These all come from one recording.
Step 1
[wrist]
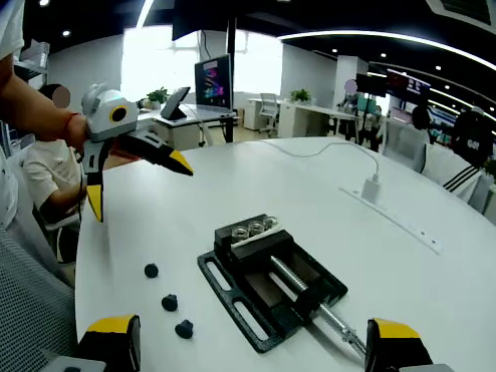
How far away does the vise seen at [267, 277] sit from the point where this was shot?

~220 mm

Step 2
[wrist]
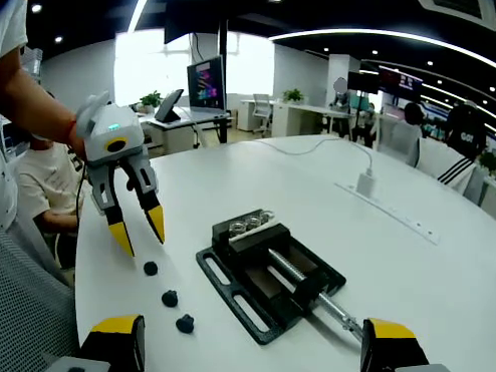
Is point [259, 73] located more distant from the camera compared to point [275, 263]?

yes

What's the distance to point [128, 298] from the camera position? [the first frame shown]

~200 mm

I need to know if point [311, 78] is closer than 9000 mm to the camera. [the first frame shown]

yes

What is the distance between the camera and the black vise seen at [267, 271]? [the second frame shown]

~224 mm

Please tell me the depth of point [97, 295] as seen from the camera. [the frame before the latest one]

~193 mm

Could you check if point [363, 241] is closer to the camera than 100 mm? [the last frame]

no

